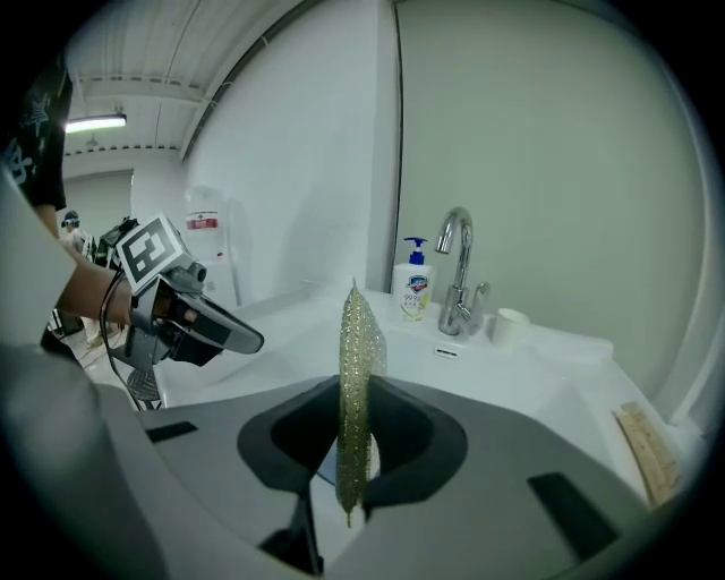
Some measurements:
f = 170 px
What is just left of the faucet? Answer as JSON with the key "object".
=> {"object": "white pump bottle with a blue top"}
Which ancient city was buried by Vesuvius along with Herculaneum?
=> Pompeii
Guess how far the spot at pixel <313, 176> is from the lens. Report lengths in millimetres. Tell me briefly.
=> Estimated at 523 millimetres.
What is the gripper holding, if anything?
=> It is holding a thin, upright, glittery gold-green object.
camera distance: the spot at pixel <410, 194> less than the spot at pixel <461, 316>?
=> Nope.
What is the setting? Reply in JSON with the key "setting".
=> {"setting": "a white washbasin against a wall"}
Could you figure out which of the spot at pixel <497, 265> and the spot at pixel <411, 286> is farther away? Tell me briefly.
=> Farther: the spot at pixel <497, 265>
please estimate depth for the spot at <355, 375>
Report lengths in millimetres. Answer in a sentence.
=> It's about 96 millimetres away.
